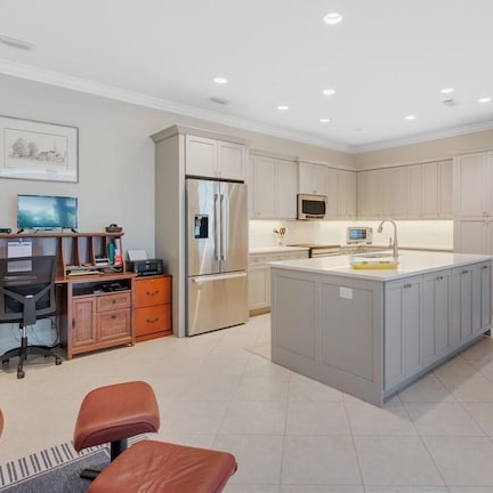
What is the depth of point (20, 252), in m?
3.57
